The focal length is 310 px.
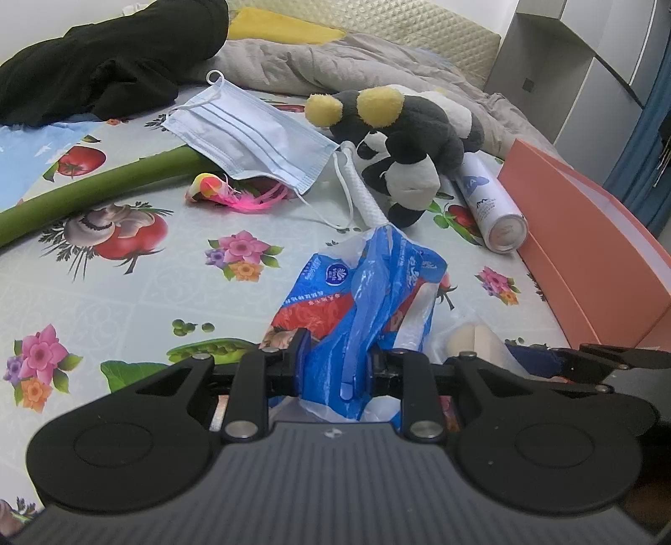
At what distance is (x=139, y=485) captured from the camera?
0.036m

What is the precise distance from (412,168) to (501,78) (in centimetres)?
210.3

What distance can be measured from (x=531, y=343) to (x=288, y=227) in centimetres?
24.9

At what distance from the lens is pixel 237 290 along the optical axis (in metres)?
0.208

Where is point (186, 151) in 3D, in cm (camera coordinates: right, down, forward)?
(-14.9, -11.4, 27.7)

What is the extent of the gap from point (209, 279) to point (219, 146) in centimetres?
15.2

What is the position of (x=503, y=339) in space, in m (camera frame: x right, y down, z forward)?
(0.146, 0.065, 0.237)

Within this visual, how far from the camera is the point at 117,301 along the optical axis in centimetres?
16.9

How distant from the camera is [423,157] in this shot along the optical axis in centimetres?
27.7

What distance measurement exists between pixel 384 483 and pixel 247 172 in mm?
292

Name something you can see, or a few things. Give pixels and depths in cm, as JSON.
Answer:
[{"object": "black garment", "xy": [109, 63], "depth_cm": 31.7}, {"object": "pink feather toy", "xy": [227, 193], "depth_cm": 26.8}, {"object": "rolled white cloth", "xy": [363, 193], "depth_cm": 29.8}, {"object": "orange box", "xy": [587, 235], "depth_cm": 25.2}, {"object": "pale blue face mask", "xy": [252, 138], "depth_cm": 29.4}, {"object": "grey blanket", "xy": [336, 63], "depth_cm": 57.7}]

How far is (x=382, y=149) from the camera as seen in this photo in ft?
1.009

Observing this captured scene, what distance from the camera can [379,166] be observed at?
0.305 meters

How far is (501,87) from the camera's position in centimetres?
169.4

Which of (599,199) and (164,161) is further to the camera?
(599,199)

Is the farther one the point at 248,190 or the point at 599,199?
the point at 599,199

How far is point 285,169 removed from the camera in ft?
0.985

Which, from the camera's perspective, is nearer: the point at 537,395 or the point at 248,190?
the point at 537,395
